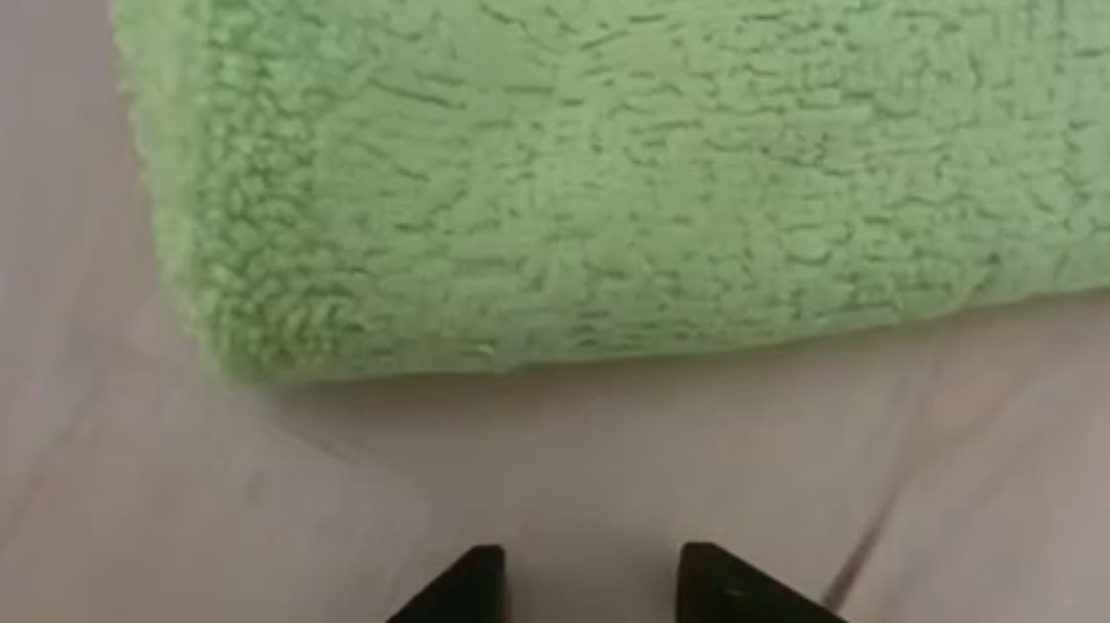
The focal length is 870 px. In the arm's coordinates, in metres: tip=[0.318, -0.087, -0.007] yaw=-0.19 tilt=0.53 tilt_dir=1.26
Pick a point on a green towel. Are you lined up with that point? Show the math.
Green towel: pixel (514, 154)
Spot straight below the gripper: (582, 592)
Offset right in the picture ≈ -0.009 m
Offset up in the picture ≈ 0.048 m
Picture right, in the arm's axes = (cos(yaw), sin(yaw)) = (cos(-0.19), sin(-0.19)) = (0.982, -0.189)
Picture up, in the arm's axes = (-sin(yaw), cos(yaw)) = (0.189, 0.982)
Move = offset right × picture right + offset up × picture up = -0.009 × (0.982, -0.189) + 0.048 × (0.189, 0.982) = (0.000, 0.049) m
Goal = tip + move = (0.318, -0.087) + (0.000, 0.049) = (0.318, -0.038) m
Distance to move = √(0.000² + 0.049²) = 0.049 m
Lined up (within 0.02 m)? 0.049 ≥ 0.02, so no
